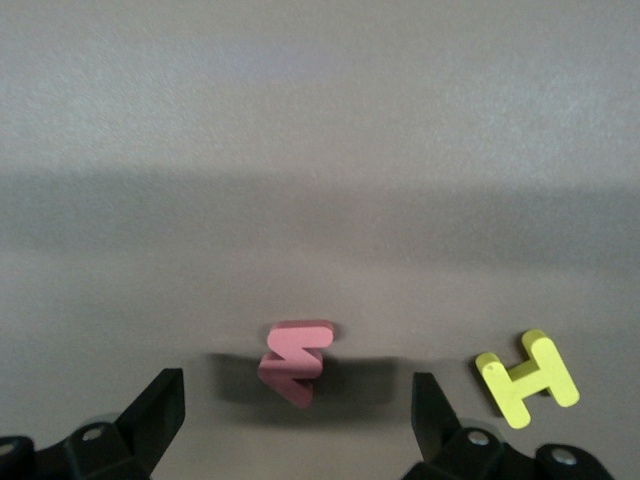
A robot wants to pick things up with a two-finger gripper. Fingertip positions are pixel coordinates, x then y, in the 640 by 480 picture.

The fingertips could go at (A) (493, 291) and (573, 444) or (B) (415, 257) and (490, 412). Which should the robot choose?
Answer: A

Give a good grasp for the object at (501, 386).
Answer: [[464, 405], [584, 346]]

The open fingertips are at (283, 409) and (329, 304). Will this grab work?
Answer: Yes

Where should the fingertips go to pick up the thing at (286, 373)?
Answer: [[239, 338], [347, 372]]

